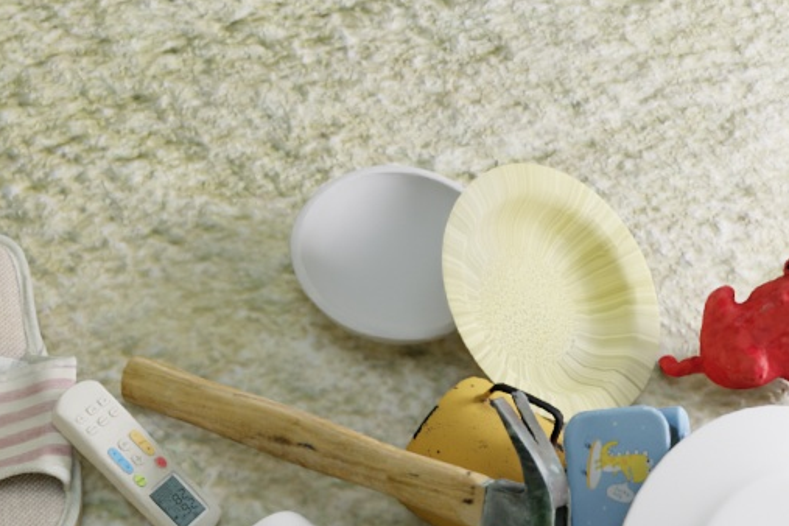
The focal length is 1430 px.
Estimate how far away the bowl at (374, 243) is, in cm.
100.8
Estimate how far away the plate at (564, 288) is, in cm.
98.0
